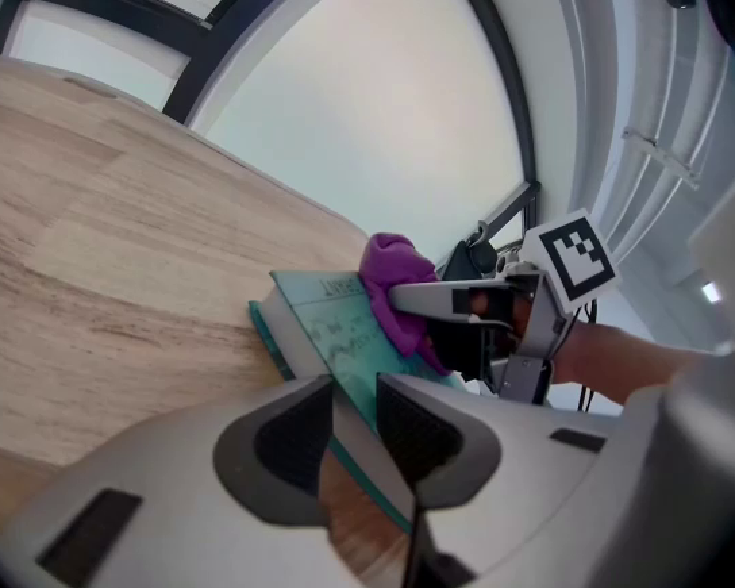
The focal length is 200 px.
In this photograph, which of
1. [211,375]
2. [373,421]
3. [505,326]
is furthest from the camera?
[505,326]

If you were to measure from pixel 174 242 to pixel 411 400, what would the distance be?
0.179 meters

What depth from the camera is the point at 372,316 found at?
167 millimetres

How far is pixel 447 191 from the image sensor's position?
3.278 feet

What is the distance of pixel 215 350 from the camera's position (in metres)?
0.093

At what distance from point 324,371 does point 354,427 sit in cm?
3.9

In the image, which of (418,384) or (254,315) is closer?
(418,384)

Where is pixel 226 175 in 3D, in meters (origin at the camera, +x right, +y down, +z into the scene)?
(-0.188, -0.159, 0.209)

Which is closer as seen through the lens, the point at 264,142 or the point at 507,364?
the point at 507,364

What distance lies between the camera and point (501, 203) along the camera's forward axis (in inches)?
47.94

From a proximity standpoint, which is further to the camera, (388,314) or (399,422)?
(388,314)

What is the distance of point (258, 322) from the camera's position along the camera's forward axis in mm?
123

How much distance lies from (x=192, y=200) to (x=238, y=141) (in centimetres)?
60.3

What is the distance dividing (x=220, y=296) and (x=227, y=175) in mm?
212

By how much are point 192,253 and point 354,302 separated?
129 mm

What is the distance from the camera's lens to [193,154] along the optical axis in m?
0.175

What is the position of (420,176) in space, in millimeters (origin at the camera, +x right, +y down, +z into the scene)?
(263, -555, 872)

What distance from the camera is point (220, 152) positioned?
23.3cm

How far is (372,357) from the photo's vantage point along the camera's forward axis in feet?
0.447

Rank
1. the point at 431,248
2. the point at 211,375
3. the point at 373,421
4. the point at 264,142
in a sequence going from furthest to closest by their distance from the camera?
the point at 431,248
the point at 264,142
the point at 373,421
the point at 211,375

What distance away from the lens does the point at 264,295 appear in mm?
147

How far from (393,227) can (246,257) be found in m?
0.995

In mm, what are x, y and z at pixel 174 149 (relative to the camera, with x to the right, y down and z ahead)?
(-234, -176, 151)
